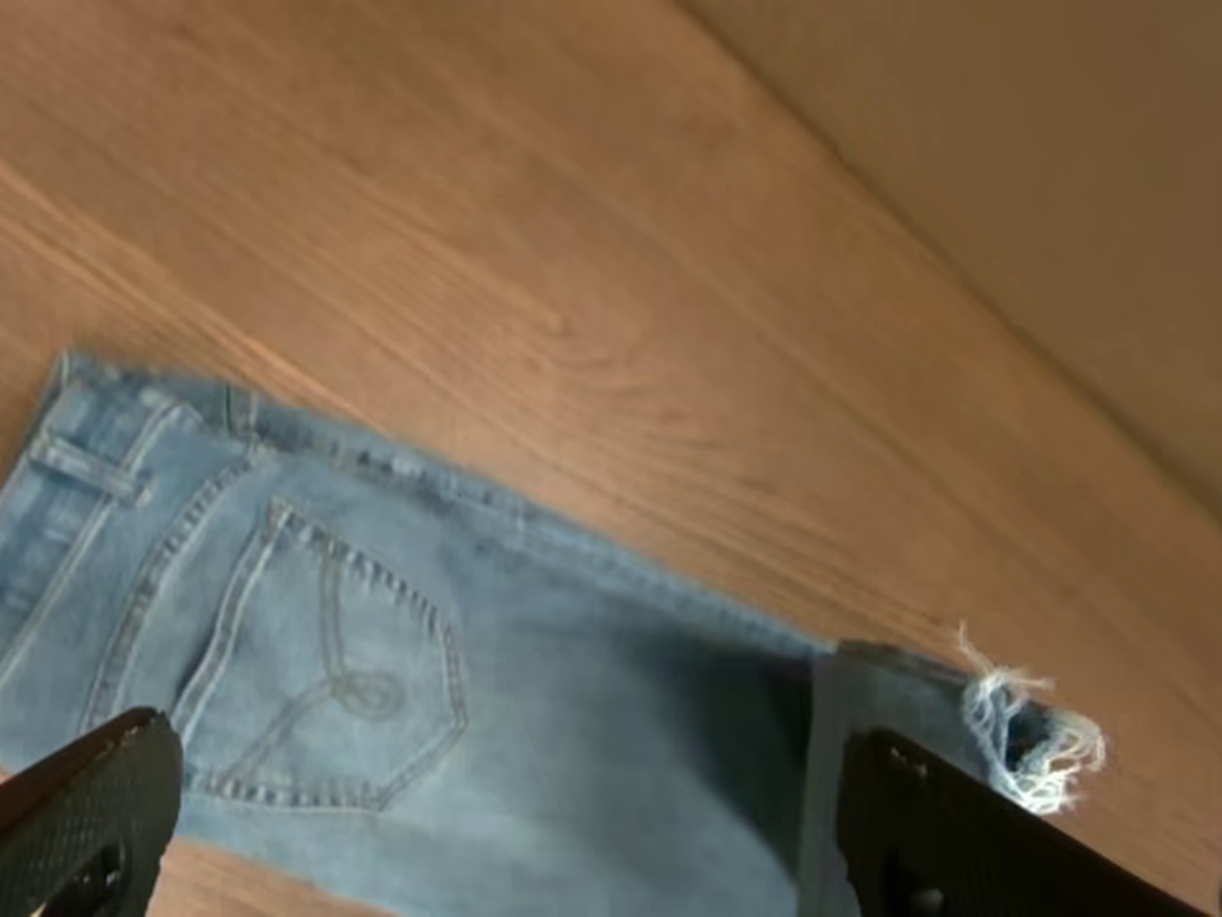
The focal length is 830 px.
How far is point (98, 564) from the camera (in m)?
0.370
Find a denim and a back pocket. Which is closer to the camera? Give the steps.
Denim: at (502, 727), depth: about 46.8 cm
Back pocket: at (322, 709), depth: about 41.9 cm
Comparison: 41.9 < 46.8
Answer: back pocket
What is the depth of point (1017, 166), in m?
0.544
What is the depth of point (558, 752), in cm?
48.0
